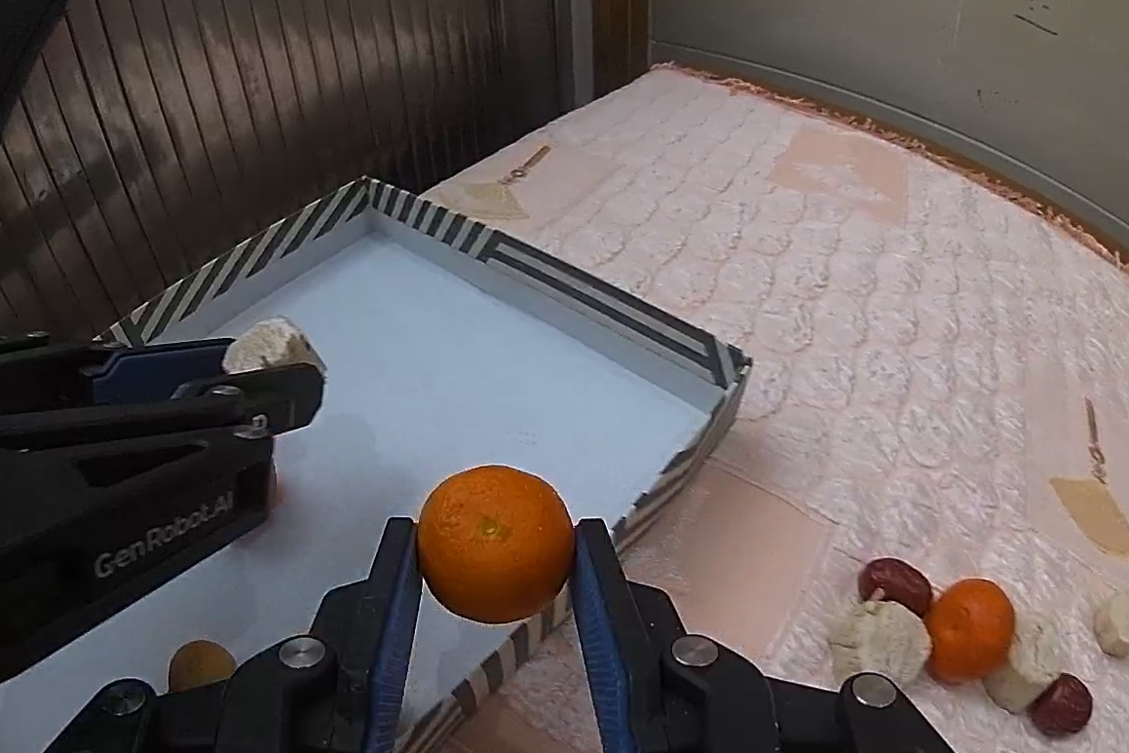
Work out the camera-relative left/right, up/down and forward/back move that takes the tray at (466,347) to the spot where the small orange at (492,540) is.
Answer: right 0.9 cm, then down 4.5 cm, then back 15.1 cm
Robot gripper fingers open to 6 cm: is the small orange at (492,540) narrow enough to fit between them? Reply YES or NO.
Answer: YES
